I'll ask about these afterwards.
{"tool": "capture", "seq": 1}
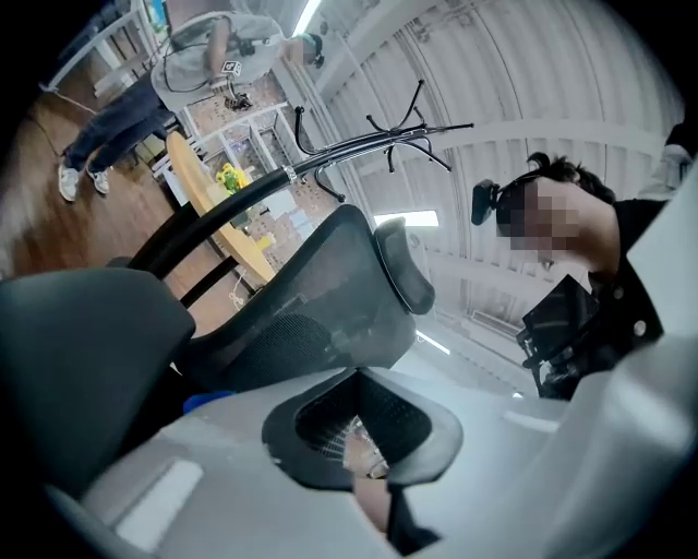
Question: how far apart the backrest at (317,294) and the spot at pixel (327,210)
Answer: 2.73 m.

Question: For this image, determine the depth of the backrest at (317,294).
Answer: 0.34 m.

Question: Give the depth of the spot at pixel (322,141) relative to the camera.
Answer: 2.25 m.

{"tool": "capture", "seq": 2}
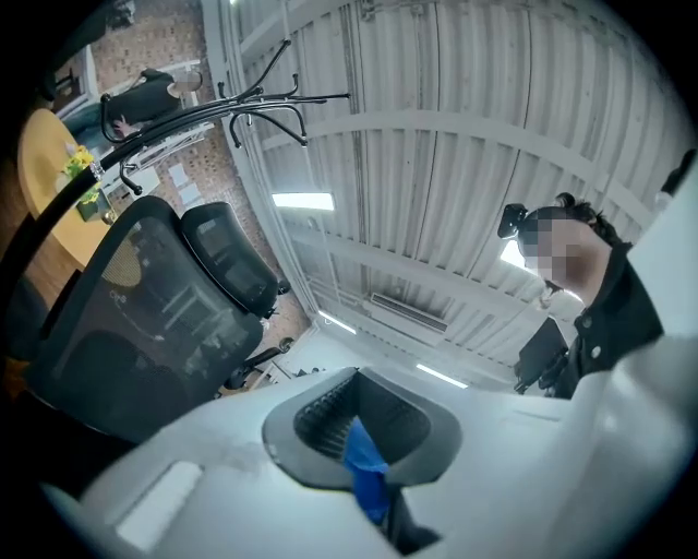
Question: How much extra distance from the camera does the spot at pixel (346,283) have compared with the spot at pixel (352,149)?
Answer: 1.80 m.

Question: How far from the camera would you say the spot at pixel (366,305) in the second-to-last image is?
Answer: 0.43 m.

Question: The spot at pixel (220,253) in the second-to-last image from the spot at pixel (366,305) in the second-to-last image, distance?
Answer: 2.47 m.

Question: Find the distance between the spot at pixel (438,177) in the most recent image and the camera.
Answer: 1.30 m.

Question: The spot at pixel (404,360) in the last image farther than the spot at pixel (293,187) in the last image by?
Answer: 1.40 m.

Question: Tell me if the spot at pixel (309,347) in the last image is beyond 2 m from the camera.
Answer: Yes.

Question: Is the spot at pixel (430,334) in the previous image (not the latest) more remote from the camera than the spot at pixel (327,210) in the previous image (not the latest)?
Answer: Yes.

